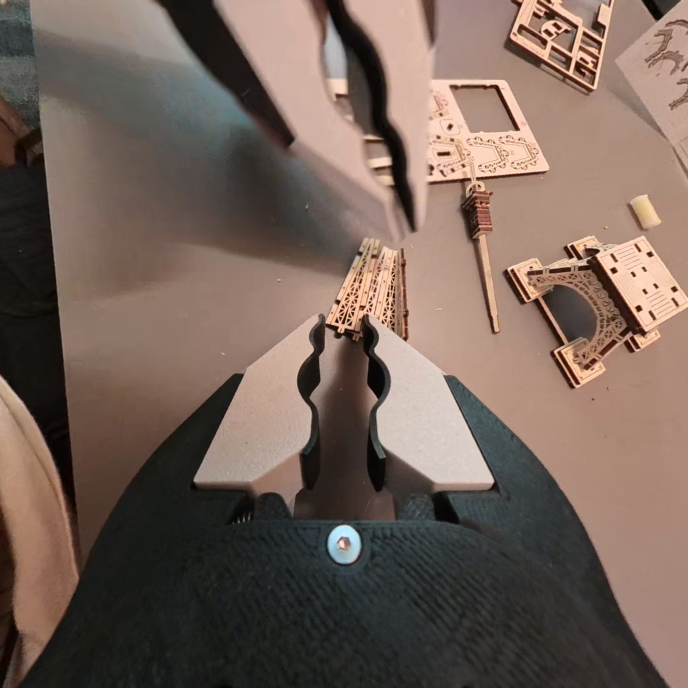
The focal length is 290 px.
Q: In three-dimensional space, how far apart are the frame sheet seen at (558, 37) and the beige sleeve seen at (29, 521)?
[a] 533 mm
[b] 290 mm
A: [a]
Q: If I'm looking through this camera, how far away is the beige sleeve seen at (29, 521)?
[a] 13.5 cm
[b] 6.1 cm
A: [a]
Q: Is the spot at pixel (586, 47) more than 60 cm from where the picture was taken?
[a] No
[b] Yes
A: [a]
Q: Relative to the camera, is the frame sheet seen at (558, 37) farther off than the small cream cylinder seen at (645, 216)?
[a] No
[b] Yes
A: [b]
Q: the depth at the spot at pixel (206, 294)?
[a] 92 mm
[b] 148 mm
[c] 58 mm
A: [b]
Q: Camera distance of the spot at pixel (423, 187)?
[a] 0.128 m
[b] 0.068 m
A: [a]
